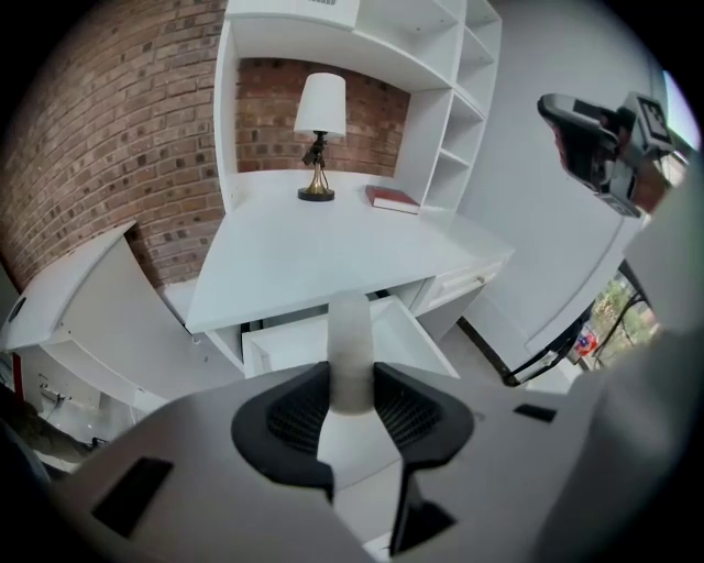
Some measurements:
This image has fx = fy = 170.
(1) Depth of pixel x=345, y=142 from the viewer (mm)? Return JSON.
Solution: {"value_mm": 625}
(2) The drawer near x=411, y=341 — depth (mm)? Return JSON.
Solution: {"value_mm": 353}
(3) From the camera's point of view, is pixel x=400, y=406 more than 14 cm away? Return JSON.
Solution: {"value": false}
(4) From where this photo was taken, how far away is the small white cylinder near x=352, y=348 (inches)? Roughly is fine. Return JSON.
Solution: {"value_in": 4}
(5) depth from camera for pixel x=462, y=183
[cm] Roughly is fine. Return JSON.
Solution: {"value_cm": 68}
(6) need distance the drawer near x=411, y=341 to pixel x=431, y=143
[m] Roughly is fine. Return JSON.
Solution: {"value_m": 0.73}
